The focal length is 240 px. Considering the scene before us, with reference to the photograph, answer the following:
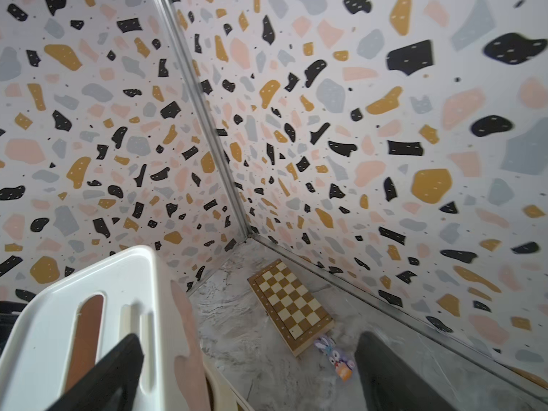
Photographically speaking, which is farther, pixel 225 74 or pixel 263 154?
pixel 263 154

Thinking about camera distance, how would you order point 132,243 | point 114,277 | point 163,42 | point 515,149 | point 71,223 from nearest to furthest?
point 114,277 → point 515,149 → point 71,223 → point 163,42 → point 132,243

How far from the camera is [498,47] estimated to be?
295 mm

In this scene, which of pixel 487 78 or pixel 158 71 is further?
pixel 158 71

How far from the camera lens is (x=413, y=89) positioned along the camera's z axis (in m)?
0.367

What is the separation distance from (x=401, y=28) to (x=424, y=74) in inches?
2.51

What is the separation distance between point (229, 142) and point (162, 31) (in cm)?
30.8

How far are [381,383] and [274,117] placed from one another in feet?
1.756

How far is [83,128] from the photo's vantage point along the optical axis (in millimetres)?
529

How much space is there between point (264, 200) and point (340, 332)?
396 mm

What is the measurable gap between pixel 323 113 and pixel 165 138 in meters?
0.447

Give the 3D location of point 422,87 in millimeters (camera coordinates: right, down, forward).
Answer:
(202, -152, 358)

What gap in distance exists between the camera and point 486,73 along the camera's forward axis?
1.024 feet

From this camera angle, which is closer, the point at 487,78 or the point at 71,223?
the point at 487,78

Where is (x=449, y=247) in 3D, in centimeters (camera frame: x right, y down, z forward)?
(30.5, 7.0, 45.9)

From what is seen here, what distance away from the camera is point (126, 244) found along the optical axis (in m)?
0.655

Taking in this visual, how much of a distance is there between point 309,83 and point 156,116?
42.2cm

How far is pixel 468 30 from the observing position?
0.302m

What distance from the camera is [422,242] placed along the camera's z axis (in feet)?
1.605

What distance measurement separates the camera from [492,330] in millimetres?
492

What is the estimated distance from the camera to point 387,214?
0.507 metres

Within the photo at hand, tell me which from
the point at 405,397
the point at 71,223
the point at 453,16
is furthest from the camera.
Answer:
the point at 71,223

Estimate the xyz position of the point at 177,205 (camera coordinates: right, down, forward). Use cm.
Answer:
(-31.0, 0.1, 74.0)
